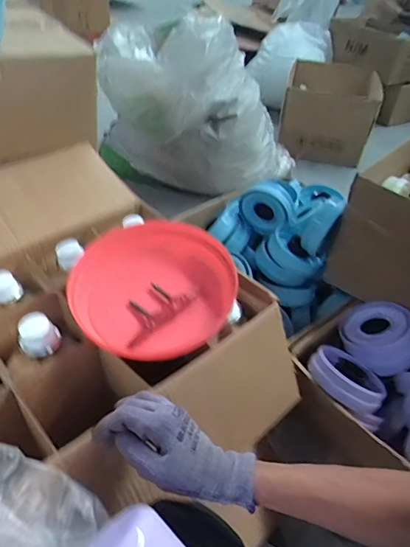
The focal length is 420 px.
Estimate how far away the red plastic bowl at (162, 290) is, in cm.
62.1
